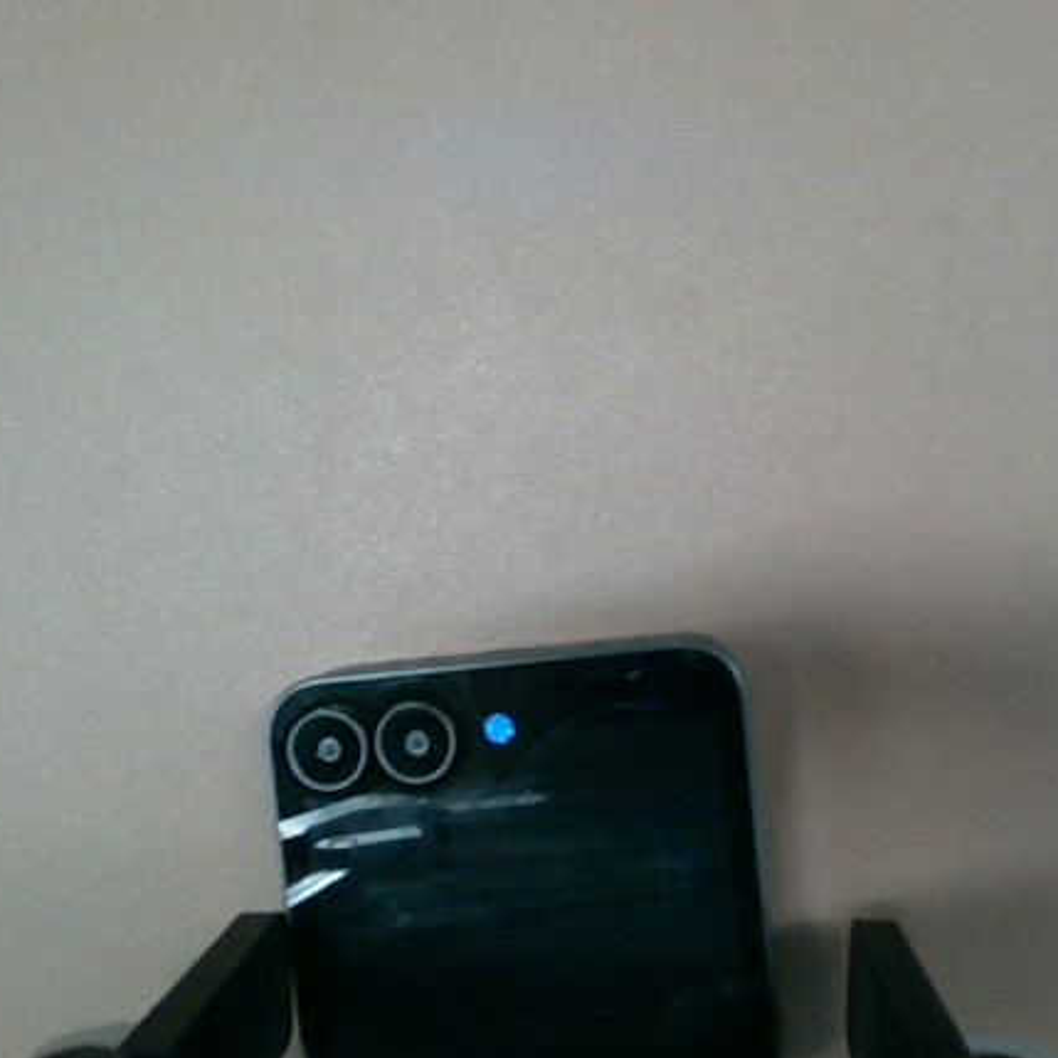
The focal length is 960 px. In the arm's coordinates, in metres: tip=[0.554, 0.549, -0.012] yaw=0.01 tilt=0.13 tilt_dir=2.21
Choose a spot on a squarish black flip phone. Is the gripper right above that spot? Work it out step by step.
Squarish black flip phone: pixel (524, 913)
Where the gripper would land: (577, 943)
Error right in the image ≈ -0.004 m
Error up in the image ≈ 0.015 m
Image right, in the arm's axes = (cos(yaw), sin(yaw)) = (cos(0.01), sin(0.01)) = (1.000, 0.010)
Image up, in the arm's axes = (-sin(yaw), cos(yaw)) = (-0.010, 1.000)
Move = error right × image right + error up × image up = -0.004 × (1.000, 0.010) + 0.015 × (-0.010, 1.000) = (-0.004, 0.015) m
New position = tip + move = (0.554, 0.549) + (-0.004, 0.015) = (0.550, 0.564) m
Length of the move = √((-0.004)² + 0.015²) = 0.016 m
Lined up (within 0.02 m)? 0.016 < 0.02, so yes
